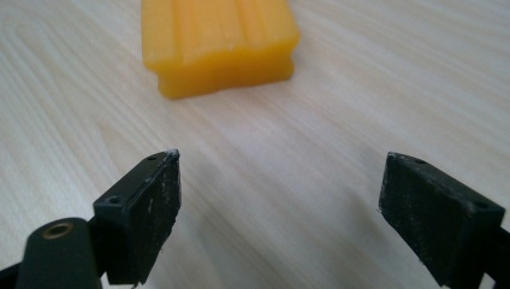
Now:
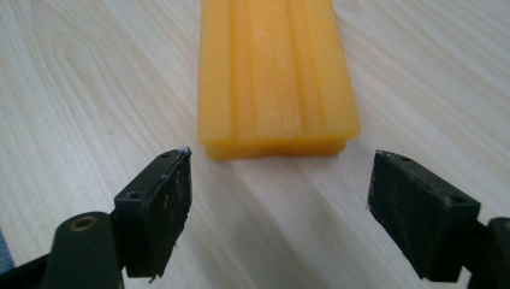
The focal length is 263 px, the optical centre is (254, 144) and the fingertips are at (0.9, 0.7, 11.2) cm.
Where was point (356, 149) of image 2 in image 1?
[310, 74]
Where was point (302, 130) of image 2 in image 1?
[243, 39]
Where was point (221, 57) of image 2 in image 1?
out of view
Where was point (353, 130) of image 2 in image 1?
[293, 37]
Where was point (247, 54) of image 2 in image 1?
out of view
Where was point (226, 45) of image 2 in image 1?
out of view
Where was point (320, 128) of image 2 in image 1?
[261, 36]
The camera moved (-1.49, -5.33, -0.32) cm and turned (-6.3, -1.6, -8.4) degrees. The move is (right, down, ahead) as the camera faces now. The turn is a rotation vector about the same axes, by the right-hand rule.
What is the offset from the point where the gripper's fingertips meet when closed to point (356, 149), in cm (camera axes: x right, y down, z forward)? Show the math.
Same point in image 1: (310, 74)
Lens distortion: small
Corrected for the turn = (310, 74) rotated by (6.3, 1.6, 8.4) degrees = (332, 51)
Disparity in y = 51 − 149 = -98 px
Pixels from centre = 51 − 144 = -93 px
Depth = (focal length × move down − pixels from centre × move ahead) / disparity = (263 × (-5.33) − (-93) × (-0.32)) / (-98) = (-1401.79 − 29.76) / (-98) = -1431.55 / (-98) = 14.6 cm
Right of the camera = (x − centre x) × depth / focal length = (356 − 254) × 14.6 / 263 = 5.7 cm
Down from the camera = (y − centre y) × depth / focal length = (149 − 144) × 14.6 / 263 = 0.3 cm
Offset = (right, down, depth) − fingertips = (5.7, 0.3, 14.6) − (0.9, 0.7, 11.2) = (4.8, -0.4, 3.4) cm
Between the fingers? no
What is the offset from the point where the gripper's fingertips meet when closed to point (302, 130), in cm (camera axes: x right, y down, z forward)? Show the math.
Same point in image 1: (243, 39)
Lens distortion: small
Corrected for the turn = (243, 39) rotated by (6.3, 1.6, 8.4) degrees = (268, 4)
Disparity in y = 4 − 130 = -126 px
Pixels from centre = 4 − 144 = -140 px
Depth = (focal length × move down − pixels from centre × move ahead) / disparity = (263 × (-5.33) − (-140) × (-0.32)) / (-126) = (-1401.79 − 44.8) / (-126) = -1446.59 / (-126) = 11.5 cm
Right of the camera = (x − centre x) × depth / focal length = (302 − 254) × 11.5 / 263 = 2.1 cm
Down from the camera = (y − centre y) × depth / focal length = (130 − 144) × 11.5 / 263 = -0.6 cm
Offset = (right, down, depth) − fingertips = (2.1, -0.6, 11.5) − (0.9, 0.7, 11.2) = (1.2, -1.3, 0.3) cm
Between the fingers? maybe
